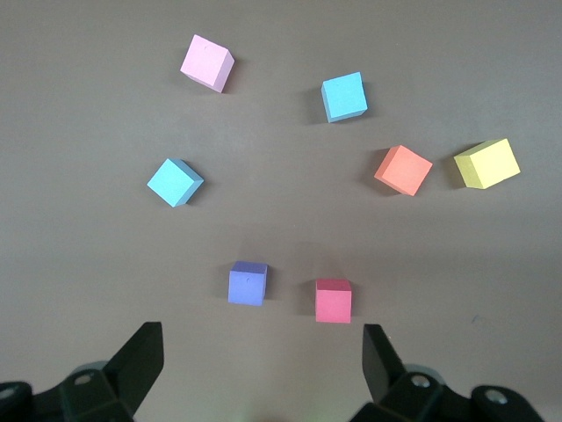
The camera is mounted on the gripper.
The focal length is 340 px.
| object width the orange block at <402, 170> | 7.0 centimetres |
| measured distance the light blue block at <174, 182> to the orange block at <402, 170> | 38.2 centimetres |
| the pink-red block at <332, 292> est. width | 6.1 centimetres |
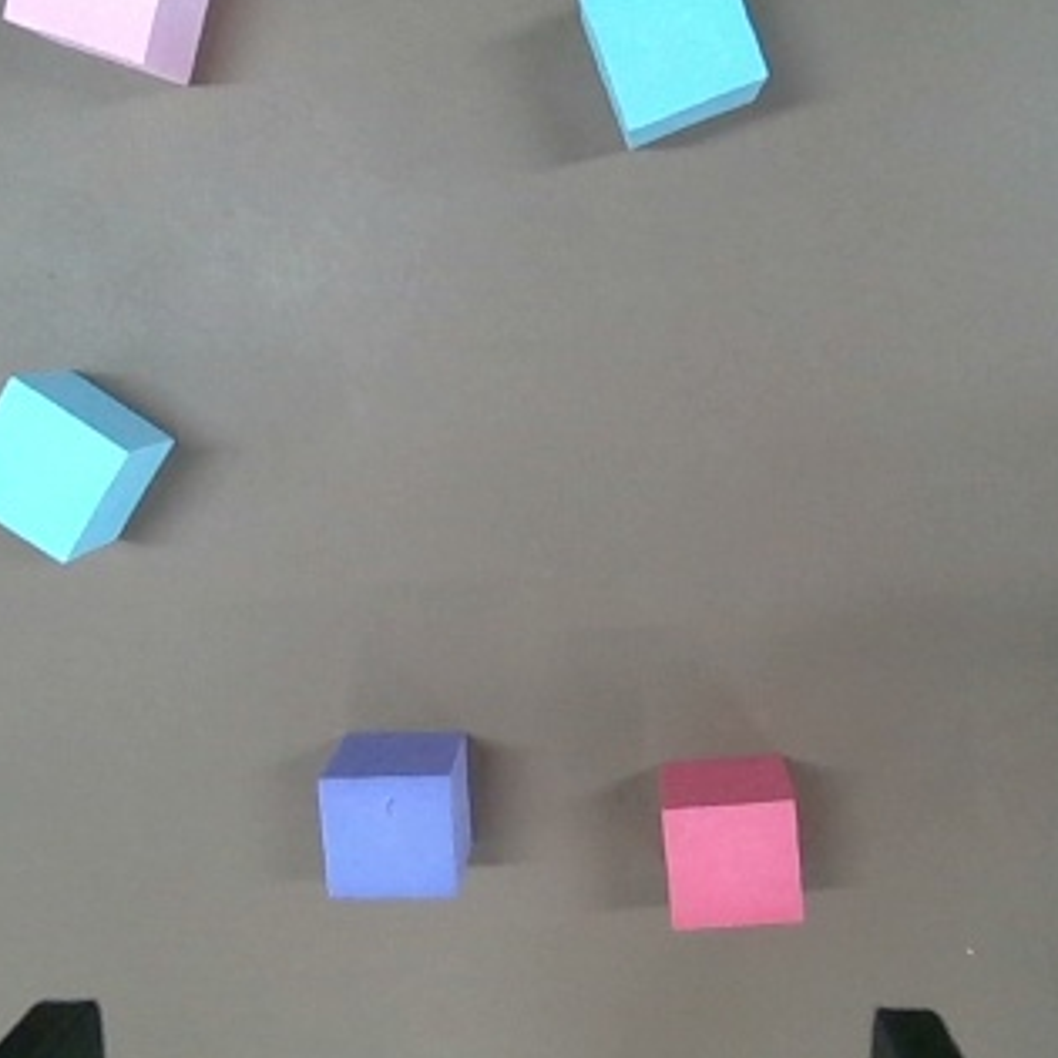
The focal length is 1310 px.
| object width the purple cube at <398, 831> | 6.7 centimetres |
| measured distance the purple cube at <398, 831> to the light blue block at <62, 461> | 22.0 centimetres |
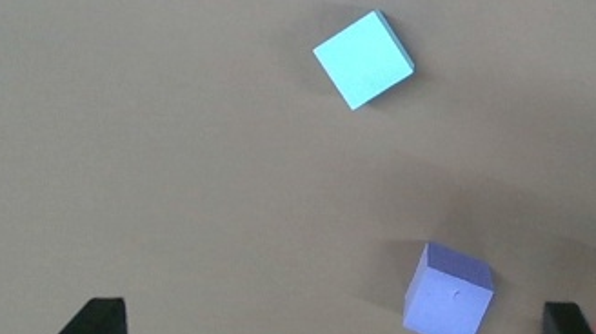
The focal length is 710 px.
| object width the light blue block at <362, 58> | 6.3 centimetres |
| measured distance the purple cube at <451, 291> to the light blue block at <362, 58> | 21.2 centimetres |
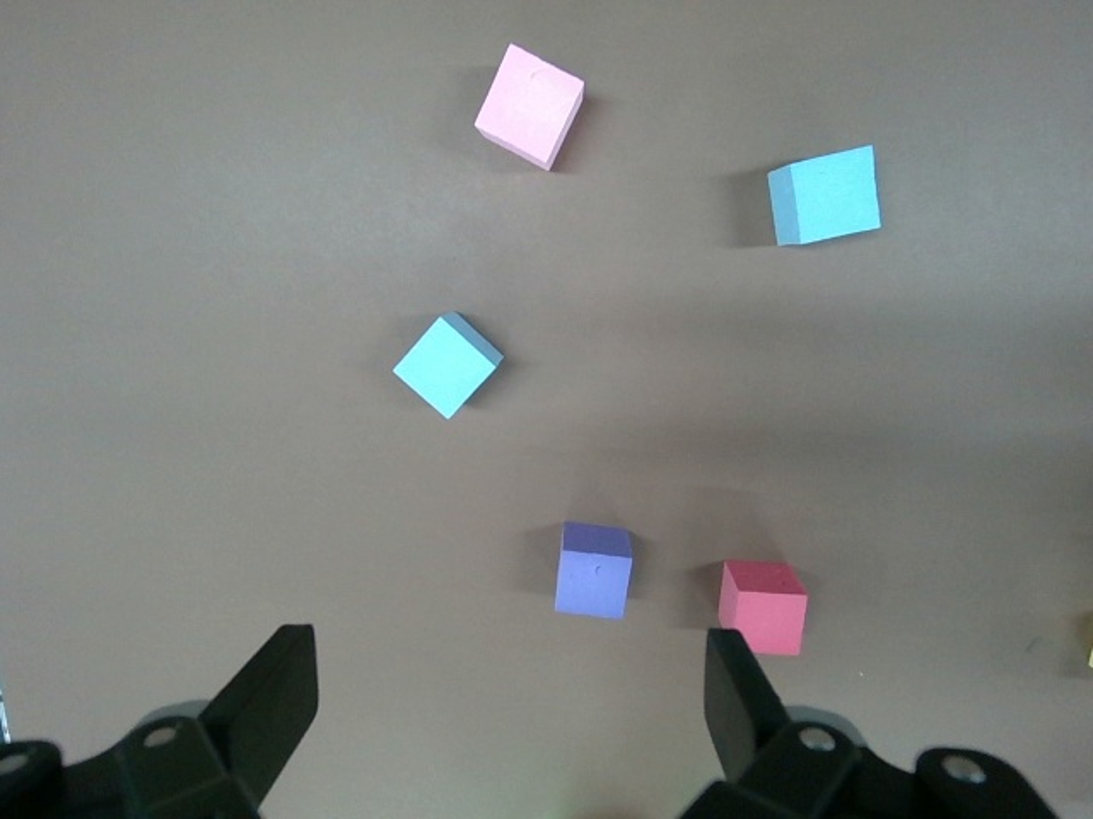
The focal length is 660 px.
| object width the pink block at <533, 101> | 6.3 centimetres |
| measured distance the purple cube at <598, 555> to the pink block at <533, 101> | 36.4 centimetres |
